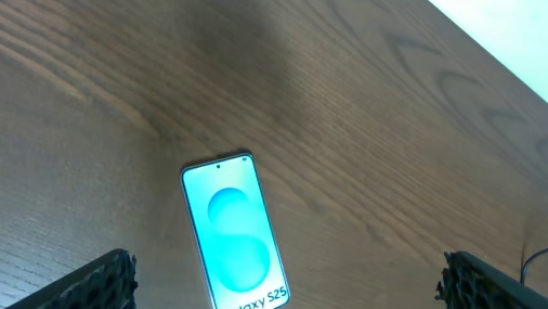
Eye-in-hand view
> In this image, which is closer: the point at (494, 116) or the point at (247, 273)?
point at (247, 273)
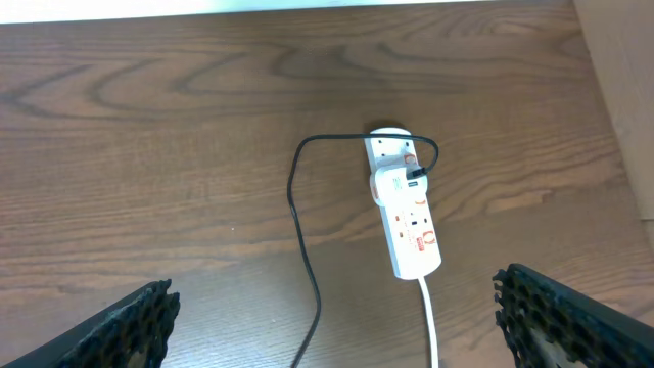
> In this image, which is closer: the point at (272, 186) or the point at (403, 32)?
point at (272, 186)
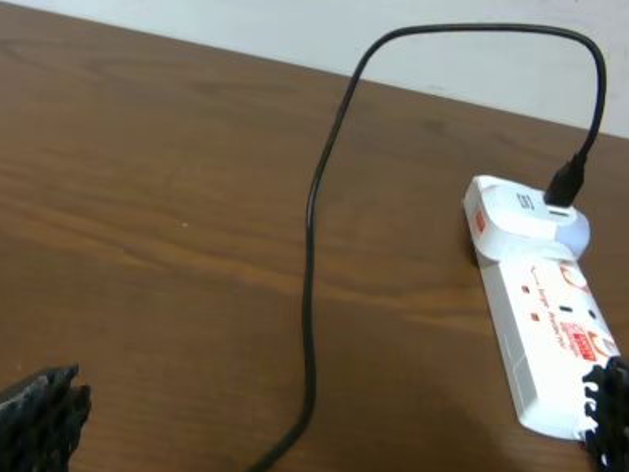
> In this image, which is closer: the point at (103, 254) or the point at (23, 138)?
point at (103, 254)
